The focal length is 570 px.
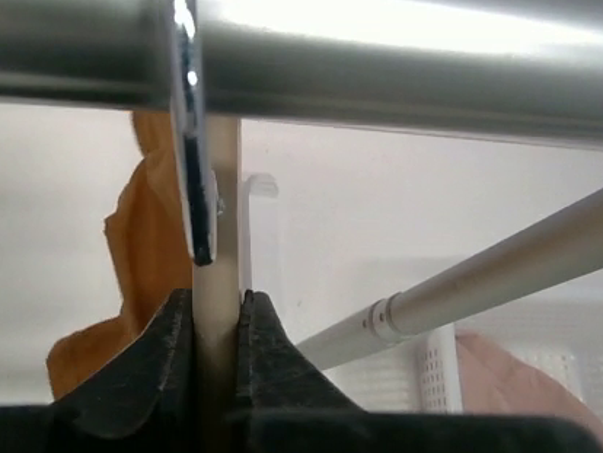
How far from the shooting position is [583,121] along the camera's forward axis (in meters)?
0.105

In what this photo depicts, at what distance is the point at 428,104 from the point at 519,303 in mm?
454

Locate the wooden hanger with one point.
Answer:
(216, 245)

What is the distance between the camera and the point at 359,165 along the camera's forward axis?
622 millimetres

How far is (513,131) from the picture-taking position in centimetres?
10.5

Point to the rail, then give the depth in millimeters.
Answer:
(431, 34), 90 millimeters

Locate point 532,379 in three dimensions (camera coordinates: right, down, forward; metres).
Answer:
(0.221, 0.148, 0.568)

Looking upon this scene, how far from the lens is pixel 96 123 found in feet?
1.738

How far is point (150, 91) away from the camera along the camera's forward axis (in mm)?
84

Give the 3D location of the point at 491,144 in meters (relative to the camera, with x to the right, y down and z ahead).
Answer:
(0.224, -0.096, 0.702)

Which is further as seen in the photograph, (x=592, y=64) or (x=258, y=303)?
(x=258, y=303)

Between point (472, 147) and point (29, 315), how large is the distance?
0.513 meters

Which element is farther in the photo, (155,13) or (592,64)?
(592,64)

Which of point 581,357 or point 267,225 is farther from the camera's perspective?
point 581,357

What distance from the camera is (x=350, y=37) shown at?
86 mm

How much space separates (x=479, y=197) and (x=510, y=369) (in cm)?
19.8

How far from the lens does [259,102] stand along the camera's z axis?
0.090m

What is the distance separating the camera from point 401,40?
88 mm

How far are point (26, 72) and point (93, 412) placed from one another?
0.159ft
